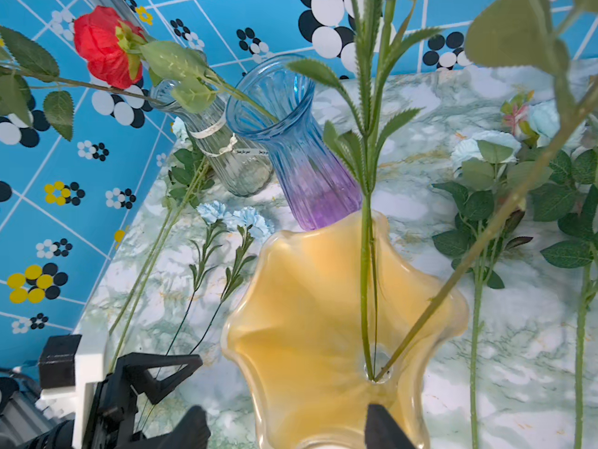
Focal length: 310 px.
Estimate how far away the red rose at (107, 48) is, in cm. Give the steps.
Actual size: about 6.6 cm
Opposite edges: (91, 73), (126, 21)
Size in the image = sqrt((126 - 91)^2 + (73 - 21)^2) = 63 px
Distance = focal length * actual size / size in the image = 310 * 6.6 / 63 = 32.5 cm
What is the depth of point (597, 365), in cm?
29.7
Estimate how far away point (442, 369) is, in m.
0.34
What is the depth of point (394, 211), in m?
0.44
